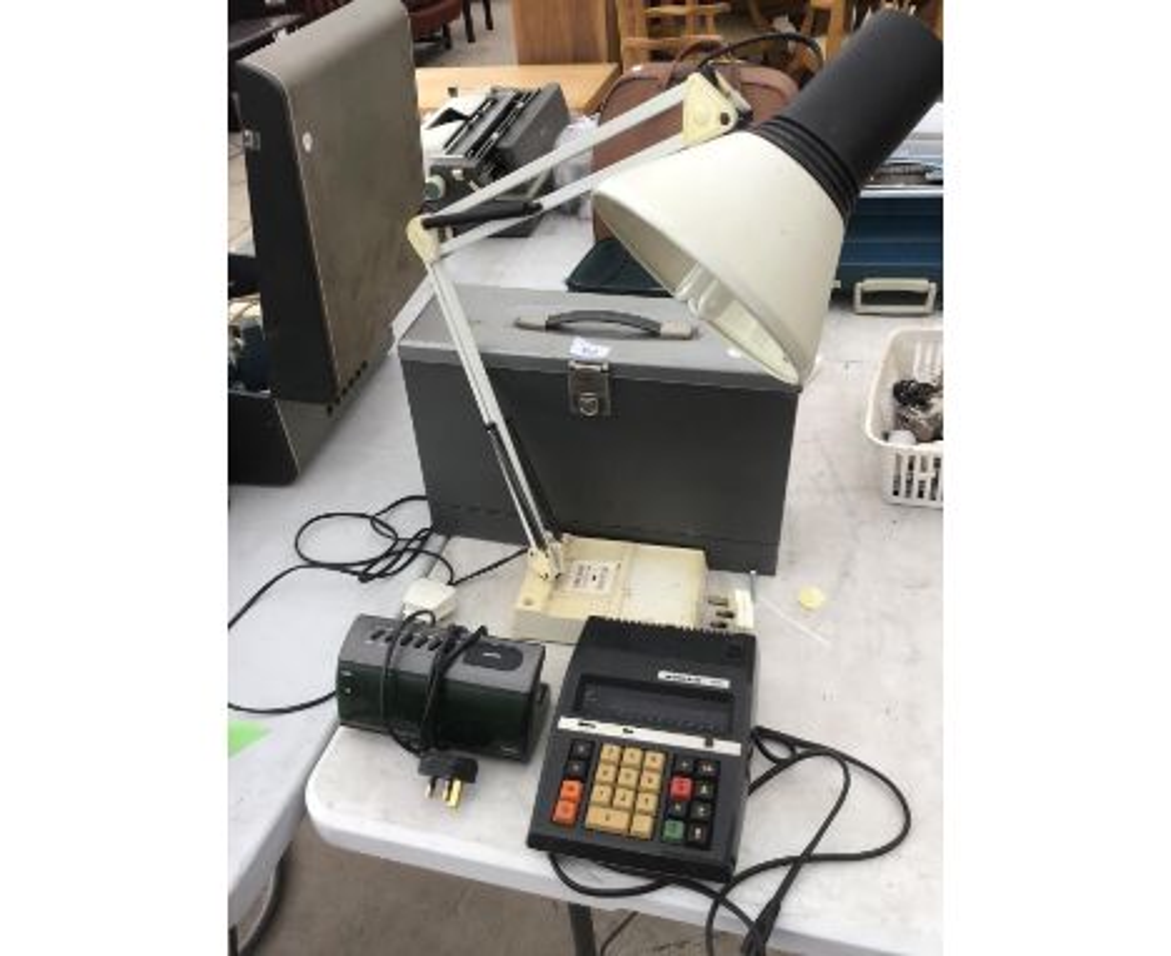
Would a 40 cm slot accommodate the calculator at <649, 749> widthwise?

yes

